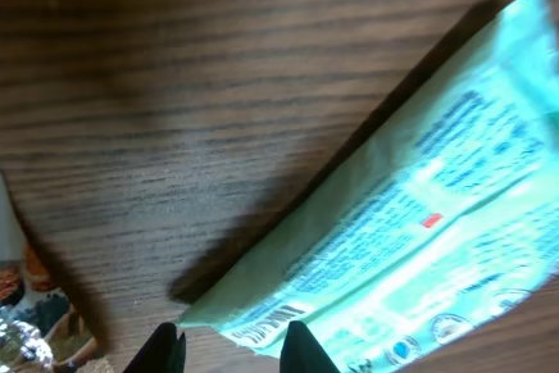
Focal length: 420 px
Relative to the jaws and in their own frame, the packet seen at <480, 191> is 65 mm to the right, 28 mm up and 24 mm forward.
